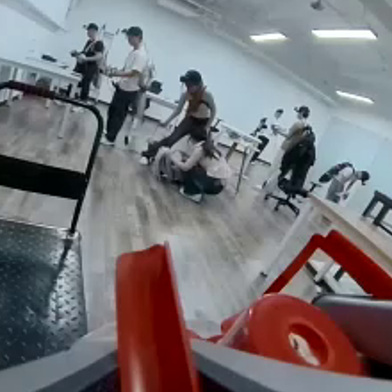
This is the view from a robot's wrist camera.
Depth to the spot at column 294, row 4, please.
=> 4.41 meters
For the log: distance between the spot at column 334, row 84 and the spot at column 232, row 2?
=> 3.27 meters
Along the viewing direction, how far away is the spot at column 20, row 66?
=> 2.34 meters
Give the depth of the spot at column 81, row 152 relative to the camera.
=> 2.73 meters
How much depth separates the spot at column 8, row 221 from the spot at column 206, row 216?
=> 1.62 meters
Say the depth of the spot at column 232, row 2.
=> 5.24 meters
